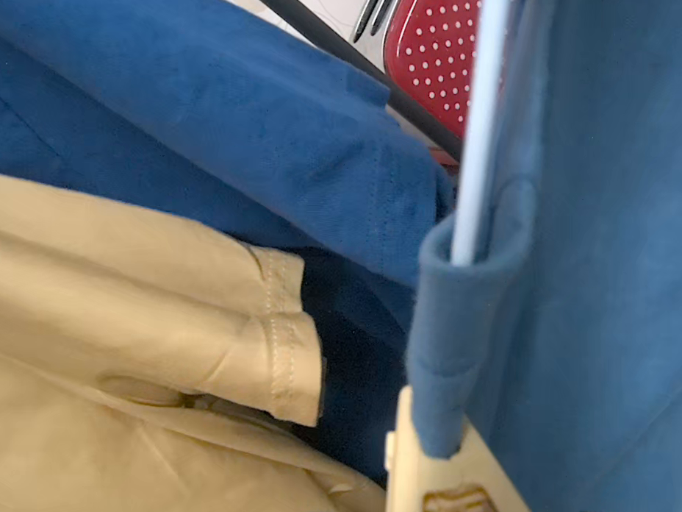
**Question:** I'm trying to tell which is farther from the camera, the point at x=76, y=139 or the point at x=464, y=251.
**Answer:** point at x=76, y=139

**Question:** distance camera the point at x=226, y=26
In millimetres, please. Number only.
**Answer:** 194

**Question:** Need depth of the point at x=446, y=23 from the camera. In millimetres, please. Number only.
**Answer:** 560

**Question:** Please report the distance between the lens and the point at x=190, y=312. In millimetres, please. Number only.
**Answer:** 194

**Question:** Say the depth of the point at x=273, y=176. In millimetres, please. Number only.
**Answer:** 179

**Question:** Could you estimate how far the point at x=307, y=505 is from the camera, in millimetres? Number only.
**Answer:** 282

